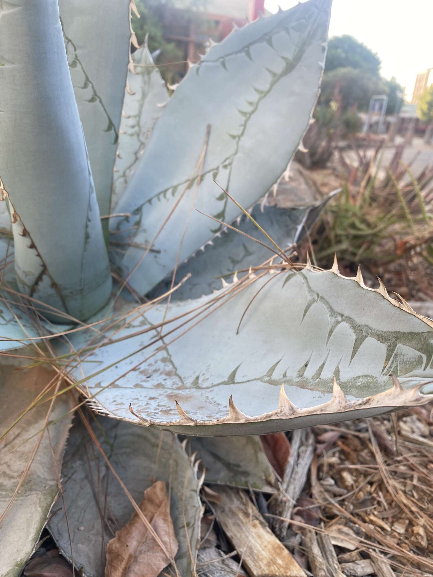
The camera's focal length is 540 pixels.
The arching agave leaf at (242, 247) appears at a camera distance of six hundred nine millimetres.
The dry grass blade at (254, 222) lies at a distance from the fallen dead leaf at (276, 450) of about two hundred twenty-six millimetres.
The wood chip at (292, 479) and the spot at pixel (296, 102) sit about three hundred seventy-two millimetres from each other.
The camera sees the dry grass blade at (254, 222) at a depth of four hundred sixty-seven millimetres.
Relative to the camera, the marginal teeth on leaf at (338, 394) sits at a depth of three hundred twenty-one millimetres.
Seen from the camera, the wood chip at (292, 479) lies at a depth of five hundred twenty-two millimetres.
The fallen dead leaf at (276, 450) lies at roughly five hundred twenty-nine millimetres from the camera.
